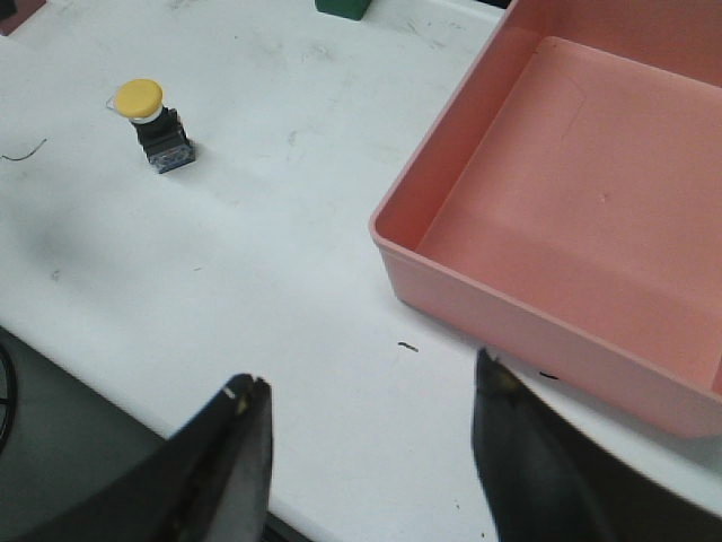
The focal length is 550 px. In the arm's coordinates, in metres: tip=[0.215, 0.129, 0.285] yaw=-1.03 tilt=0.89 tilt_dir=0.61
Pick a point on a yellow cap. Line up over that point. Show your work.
Yellow cap: pixel (139, 98)
Going straight down, the gripper lands at: (406, 524)
Error right in the picture: about -0.186 m
Error up in the picture: about 0.290 m
Picture right, in the arm's axes = (cos(yaw), sin(yaw)) = (cos(-1.03), sin(-1.03)) = (0.515, -0.857)
Picture up, in the arm's axes = (-sin(yaw), cos(yaw)) = (0.857, 0.515)
Move = error right * picture right + error up * picture up = -0.186 * (0.515, -0.857) + 0.290 * (0.857, 0.515) = (0.153, 0.309) m
New position = tip + move = (0.215, 0.129) + (0.153, 0.309) = (0.368, 0.438) m
Length of the move = sqrt(0.153^2 + 0.309^2) = 0.345 m
Lined up before moving (within 0.02 m)? 0.345 >= 0.02, so no
